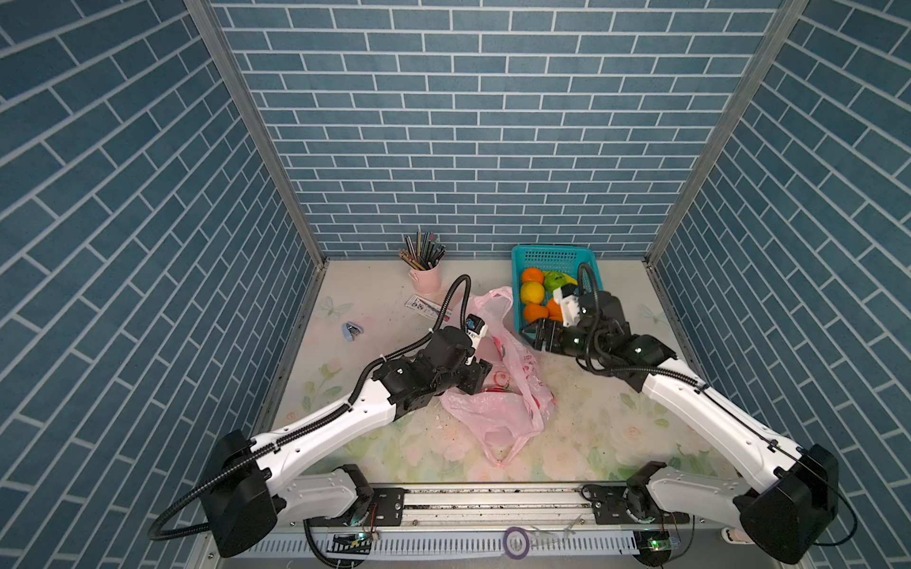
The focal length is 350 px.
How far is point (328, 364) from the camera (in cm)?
97.5
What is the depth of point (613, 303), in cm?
56.4
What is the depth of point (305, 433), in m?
0.441
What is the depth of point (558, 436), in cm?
85.4
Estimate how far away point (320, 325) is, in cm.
105.5
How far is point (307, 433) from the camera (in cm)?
44.4
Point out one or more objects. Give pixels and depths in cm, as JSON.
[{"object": "pink pencil cup", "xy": [421, 279], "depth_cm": 106.4}, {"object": "small blue clip", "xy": [350, 330], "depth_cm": 101.8}]
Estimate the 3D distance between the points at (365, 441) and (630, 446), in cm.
63.9
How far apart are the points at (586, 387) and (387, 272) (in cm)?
72.9
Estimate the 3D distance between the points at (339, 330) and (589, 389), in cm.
73.2
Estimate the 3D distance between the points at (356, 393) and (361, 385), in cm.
1.7
